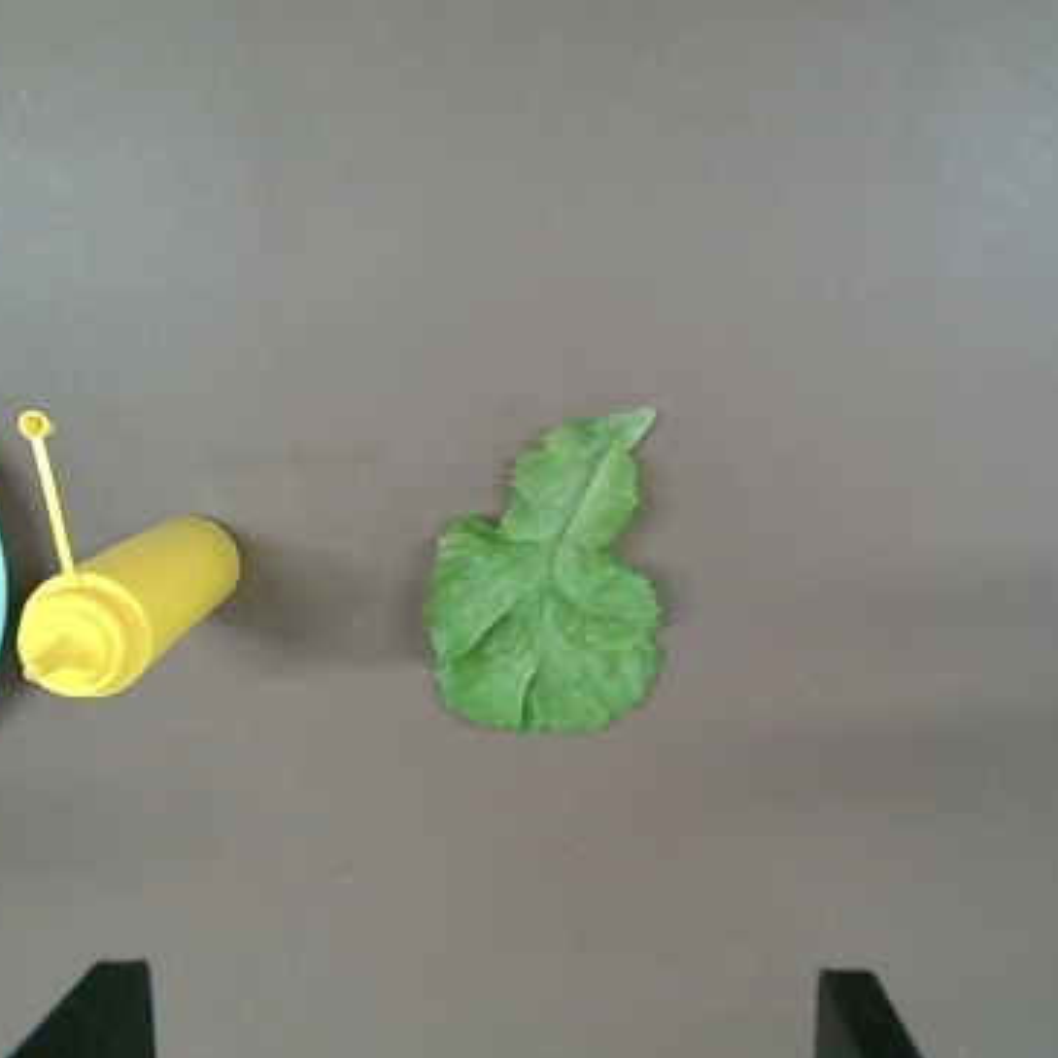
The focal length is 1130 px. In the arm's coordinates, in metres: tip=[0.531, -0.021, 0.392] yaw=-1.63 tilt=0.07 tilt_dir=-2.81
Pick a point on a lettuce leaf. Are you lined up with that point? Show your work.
Lettuce leaf: at (549, 590)
Going straight down, the gripper lands at: (519, 571)
Offset right in the image ≈ 0.015 m
Offset up in the image ≈ -0.009 m
Image right, in the arm's axes = (cos(yaw), sin(yaw)) = (cos(-1.63), sin(-1.63)) = (-0.059, -0.998)
Image up, in the arm's axes = (-sin(yaw), cos(yaw)) = (0.998, -0.059)
Move = offset right × image right + offset up × image up = 0.015 × (-0.059, -0.998) + (-0.009) × (0.998, -0.059) = (-0.010, -0.014) m
New position = tip + move = (0.531, -0.021) + (-0.010, -0.014) = (0.521, -0.035) m
Distance to move = √((-0.010)² + (-0.014)²) = 0.017 m
Lined up (within 0.02 m)? 0.017 < 0.02, so yes
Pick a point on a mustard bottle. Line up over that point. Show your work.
Mustard bottle: at (129, 607)
Going straight down, the gripper lands at: (519, 571)
Offset right in the image ≈ -0.141 m
Offset up in the image ≈ 0.010 m, after correcting for the viewing angle (in raw pixels, the point is below the landing spot)
Image right, in the arm's axes = (cos(yaw), sin(yaw)) = (cos(-1.63), sin(-1.63)) = (-0.059, -0.998)
Image up, in the arm's axes = (-sin(yaw), cos(yaw)) = (0.998, -0.059)
Move = offset right × image right + offset up × image up = -0.141 × (-0.059, -0.998) + 0.010 × (0.998, -0.059) = (0.018, 0.140) m
New position = tip + move = (0.531, -0.021) + (0.018, 0.140) = (0.549, 0.119) m
Distance to move = √(0.018² + 0.140²) = 0.141 m
Lined up already (within 0.02 m)? 0.141 ≥ 0.02, so no
